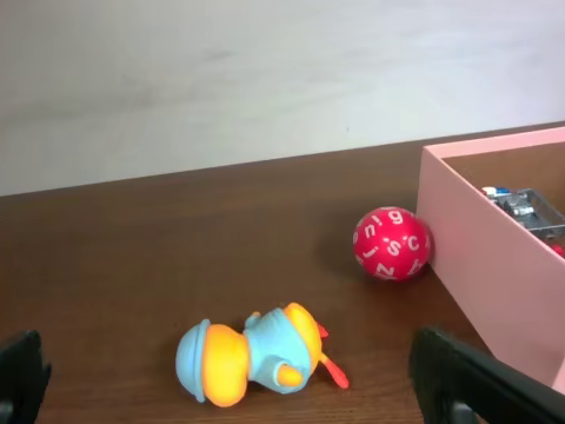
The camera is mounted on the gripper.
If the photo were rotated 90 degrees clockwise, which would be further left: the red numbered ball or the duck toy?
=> The duck toy
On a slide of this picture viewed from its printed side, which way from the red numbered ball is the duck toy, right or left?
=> Left
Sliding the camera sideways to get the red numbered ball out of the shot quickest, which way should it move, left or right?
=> Left
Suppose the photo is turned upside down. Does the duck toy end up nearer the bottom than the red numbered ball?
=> No
